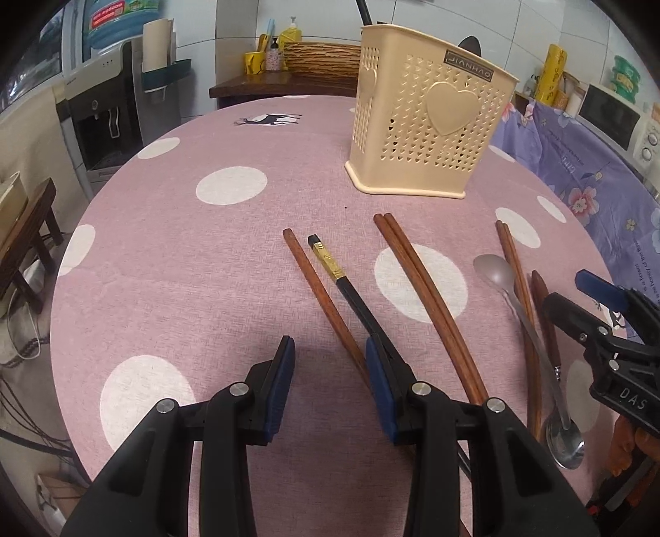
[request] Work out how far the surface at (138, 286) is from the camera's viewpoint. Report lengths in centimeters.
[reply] 13.8
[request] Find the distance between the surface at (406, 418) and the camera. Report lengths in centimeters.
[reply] 6.4
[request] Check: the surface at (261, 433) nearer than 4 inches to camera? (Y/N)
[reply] Y.
